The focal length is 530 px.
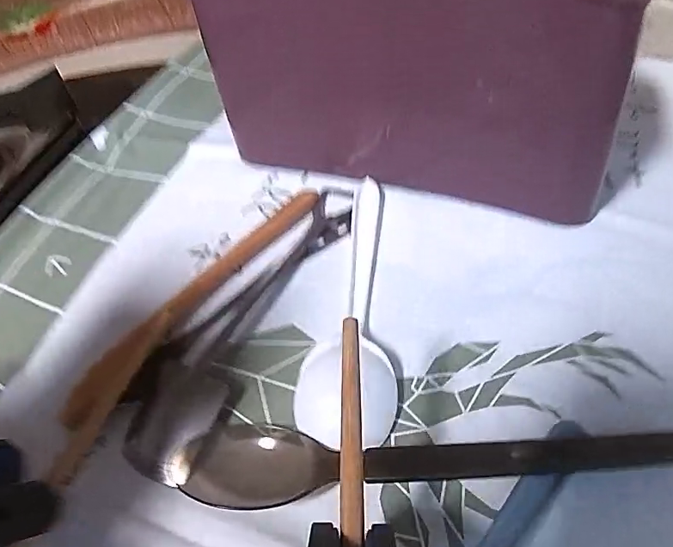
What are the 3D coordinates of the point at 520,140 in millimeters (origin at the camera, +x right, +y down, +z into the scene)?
(71, -56, 198)

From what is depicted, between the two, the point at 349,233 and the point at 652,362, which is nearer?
the point at 652,362

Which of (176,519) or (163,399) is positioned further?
(163,399)

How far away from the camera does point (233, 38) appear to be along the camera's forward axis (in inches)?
8.62

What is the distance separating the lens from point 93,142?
0.314m

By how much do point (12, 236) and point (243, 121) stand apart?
146 mm

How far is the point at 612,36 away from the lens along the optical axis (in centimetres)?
15.1

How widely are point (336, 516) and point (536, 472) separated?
0.212ft

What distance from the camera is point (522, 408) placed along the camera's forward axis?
0.541 ft

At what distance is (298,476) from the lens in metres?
0.157

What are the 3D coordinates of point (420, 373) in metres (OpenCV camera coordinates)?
(0.029, 0.034, 0.180)

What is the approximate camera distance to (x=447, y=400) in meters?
0.171

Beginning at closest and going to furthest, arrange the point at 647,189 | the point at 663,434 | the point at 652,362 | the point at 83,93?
the point at 663,434
the point at 652,362
the point at 647,189
the point at 83,93

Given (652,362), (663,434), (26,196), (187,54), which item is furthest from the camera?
(187,54)

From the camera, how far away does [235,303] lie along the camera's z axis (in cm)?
21.6

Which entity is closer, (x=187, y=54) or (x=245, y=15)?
(x=245, y=15)

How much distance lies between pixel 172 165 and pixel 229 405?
6.53 inches

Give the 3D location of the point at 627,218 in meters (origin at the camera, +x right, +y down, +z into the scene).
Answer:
(0.131, -0.031, 0.216)

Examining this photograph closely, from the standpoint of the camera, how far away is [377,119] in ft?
0.726

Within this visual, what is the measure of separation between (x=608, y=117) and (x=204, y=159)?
0.208 metres

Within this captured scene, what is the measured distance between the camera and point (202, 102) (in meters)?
0.328

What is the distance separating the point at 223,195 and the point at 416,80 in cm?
11.6

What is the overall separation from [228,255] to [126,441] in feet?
0.300
